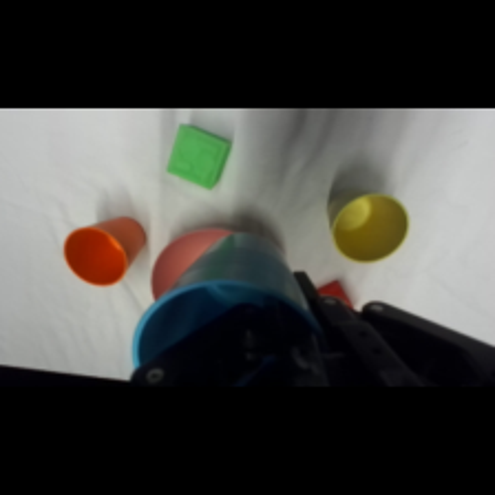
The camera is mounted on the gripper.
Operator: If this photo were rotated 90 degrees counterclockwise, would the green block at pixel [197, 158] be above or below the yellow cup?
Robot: Below
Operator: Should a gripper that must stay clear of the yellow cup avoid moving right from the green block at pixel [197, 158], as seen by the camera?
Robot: Yes
